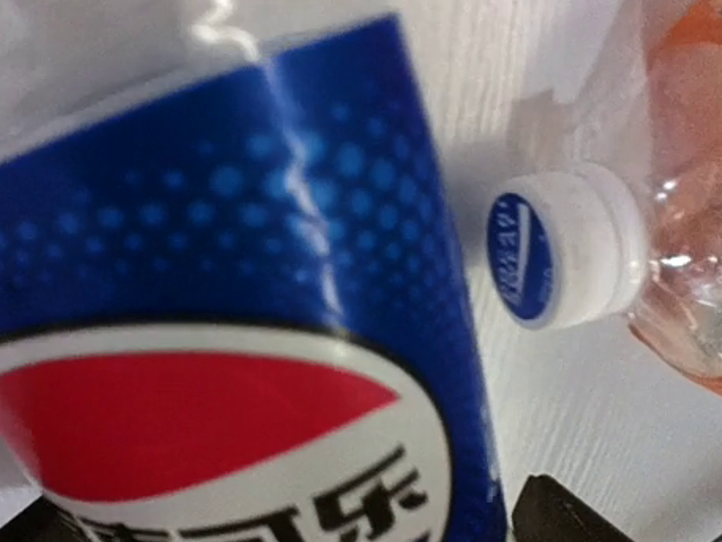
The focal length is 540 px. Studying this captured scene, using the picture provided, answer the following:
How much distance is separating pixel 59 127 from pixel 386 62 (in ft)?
0.19

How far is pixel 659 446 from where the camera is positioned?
192 mm

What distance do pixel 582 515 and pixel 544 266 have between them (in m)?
0.04

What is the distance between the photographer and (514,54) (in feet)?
0.33

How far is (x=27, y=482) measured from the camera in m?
0.09

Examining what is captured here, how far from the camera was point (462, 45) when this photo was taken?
0.10 metres

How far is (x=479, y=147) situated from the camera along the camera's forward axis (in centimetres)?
10.6

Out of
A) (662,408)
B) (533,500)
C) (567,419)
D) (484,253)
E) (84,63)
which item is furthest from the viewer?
(662,408)

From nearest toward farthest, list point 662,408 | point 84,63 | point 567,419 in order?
point 84,63, point 567,419, point 662,408

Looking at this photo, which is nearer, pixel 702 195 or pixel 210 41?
pixel 210 41

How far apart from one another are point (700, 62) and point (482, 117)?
0.05 m

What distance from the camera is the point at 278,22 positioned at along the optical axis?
0.269 ft

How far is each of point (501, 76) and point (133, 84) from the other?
71mm

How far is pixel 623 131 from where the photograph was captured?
0.12 metres

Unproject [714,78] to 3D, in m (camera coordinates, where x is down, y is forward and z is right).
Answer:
(-0.039, 0.093, 0.077)

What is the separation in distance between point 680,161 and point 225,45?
0.326ft

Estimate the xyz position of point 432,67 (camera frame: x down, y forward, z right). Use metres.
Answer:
(-0.038, 0.095, 0.014)

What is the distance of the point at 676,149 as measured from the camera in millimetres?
107

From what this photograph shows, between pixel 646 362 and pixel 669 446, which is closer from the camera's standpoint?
pixel 646 362

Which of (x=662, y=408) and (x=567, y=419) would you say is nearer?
(x=567, y=419)

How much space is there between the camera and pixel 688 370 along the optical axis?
0.12 m

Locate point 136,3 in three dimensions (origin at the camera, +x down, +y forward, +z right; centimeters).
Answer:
(-4.2, 7.2, -3.5)
